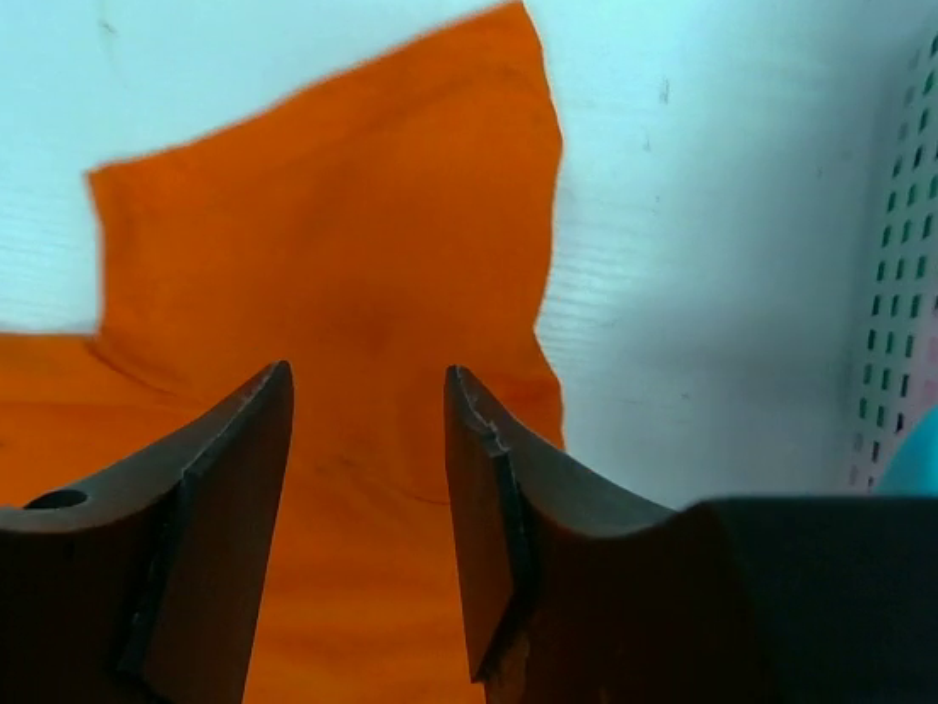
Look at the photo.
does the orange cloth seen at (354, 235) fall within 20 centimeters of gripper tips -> yes
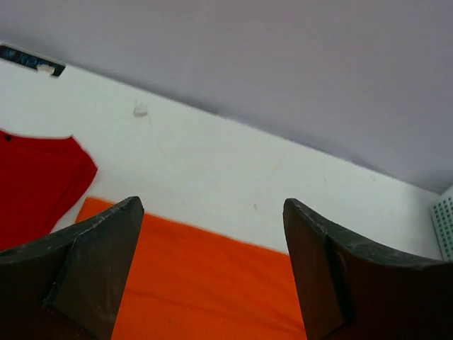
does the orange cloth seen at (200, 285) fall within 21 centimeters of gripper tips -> no
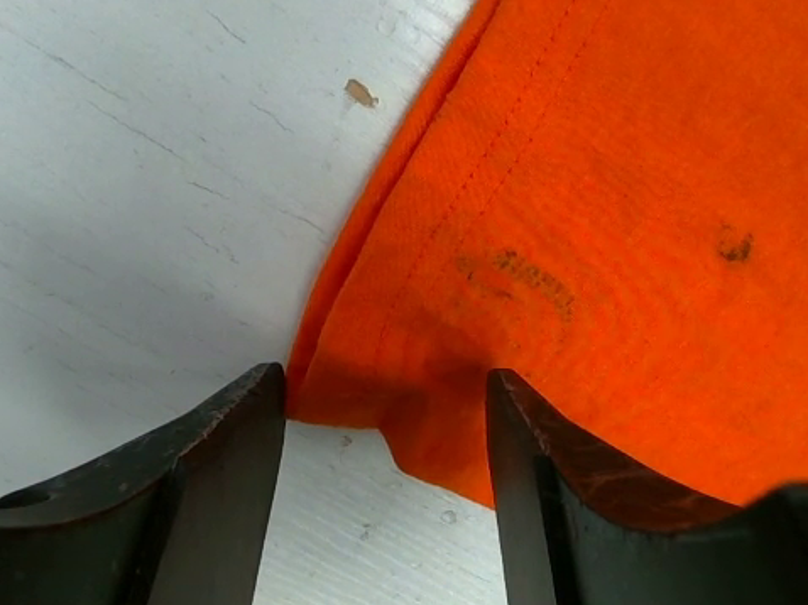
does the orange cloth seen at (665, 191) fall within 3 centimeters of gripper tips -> no
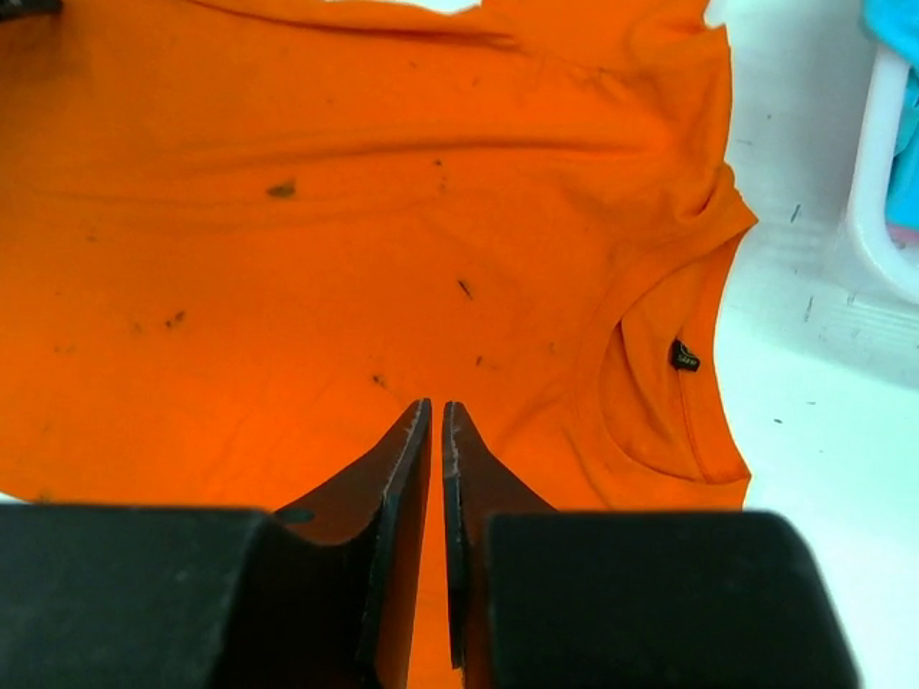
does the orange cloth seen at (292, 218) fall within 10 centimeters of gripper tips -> no
